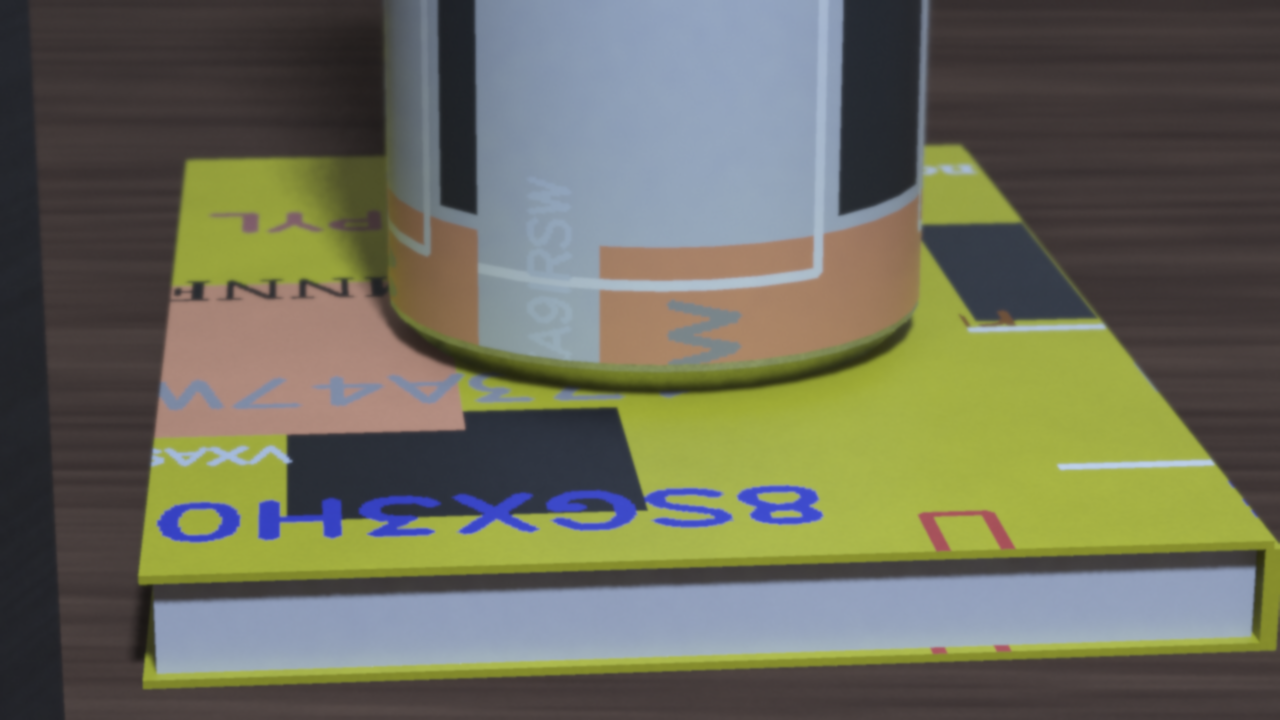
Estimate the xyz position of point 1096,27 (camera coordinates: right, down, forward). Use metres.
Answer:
(0.099, -0.072, 0.732)

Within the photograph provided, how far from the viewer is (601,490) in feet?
1.33

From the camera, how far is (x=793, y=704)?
0.38 m

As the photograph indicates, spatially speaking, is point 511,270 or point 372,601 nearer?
point 372,601

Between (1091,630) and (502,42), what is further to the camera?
(502,42)

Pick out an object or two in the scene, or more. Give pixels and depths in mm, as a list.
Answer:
- book (659, 504): 400 mm

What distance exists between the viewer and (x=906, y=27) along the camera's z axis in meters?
0.44

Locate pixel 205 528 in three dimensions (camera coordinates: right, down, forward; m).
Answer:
(-0.051, 0.020, 0.392)

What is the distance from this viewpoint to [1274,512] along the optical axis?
17.28 inches

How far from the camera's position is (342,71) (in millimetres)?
686

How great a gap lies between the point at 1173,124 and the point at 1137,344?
5.73 inches

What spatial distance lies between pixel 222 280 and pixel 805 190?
0.328ft

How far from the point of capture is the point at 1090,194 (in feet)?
1.95

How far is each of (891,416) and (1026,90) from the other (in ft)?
0.83

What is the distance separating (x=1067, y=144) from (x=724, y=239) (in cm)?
21.1

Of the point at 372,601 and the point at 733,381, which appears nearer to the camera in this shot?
the point at 372,601

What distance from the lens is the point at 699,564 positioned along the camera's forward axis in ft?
1.26

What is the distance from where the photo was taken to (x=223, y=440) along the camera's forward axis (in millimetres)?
422
